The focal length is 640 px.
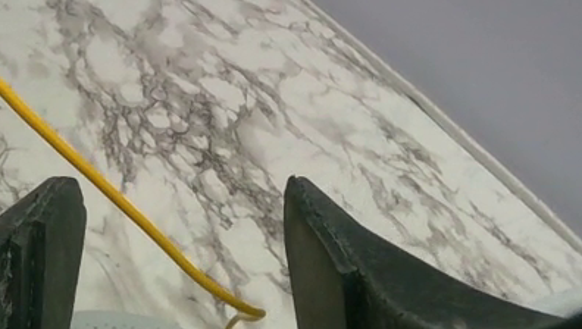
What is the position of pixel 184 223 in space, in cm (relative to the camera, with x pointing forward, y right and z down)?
(51.2, -8.7, 4.8)

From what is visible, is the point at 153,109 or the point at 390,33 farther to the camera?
the point at 390,33

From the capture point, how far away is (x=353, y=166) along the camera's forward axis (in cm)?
65.7

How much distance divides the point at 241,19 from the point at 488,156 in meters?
0.338

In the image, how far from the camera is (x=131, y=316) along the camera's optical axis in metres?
0.355

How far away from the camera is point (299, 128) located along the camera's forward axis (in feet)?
2.203

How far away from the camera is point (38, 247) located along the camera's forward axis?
10.5cm

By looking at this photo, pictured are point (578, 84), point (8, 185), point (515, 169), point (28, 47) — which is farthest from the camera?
point (515, 169)

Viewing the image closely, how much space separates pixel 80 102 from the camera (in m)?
0.571

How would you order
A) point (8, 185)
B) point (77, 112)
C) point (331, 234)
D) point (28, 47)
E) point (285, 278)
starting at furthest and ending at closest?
point (28, 47), point (77, 112), point (285, 278), point (8, 185), point (331, 234)

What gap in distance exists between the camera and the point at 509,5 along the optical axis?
738 millimetres

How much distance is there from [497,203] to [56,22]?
505mm

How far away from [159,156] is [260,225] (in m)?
0.108

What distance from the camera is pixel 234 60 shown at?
2.374 ft

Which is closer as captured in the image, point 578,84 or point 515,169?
point 578,84

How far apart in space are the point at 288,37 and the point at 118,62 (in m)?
0.254

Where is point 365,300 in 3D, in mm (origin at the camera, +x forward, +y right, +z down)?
(80, 9, 16)

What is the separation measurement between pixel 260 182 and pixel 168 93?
138 mm

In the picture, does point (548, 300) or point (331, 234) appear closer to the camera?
point (331, 234)

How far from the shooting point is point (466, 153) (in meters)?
0.760

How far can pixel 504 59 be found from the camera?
75.5cm

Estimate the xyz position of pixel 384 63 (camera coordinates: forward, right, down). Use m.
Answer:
(0.855, 0.120, -0.133)
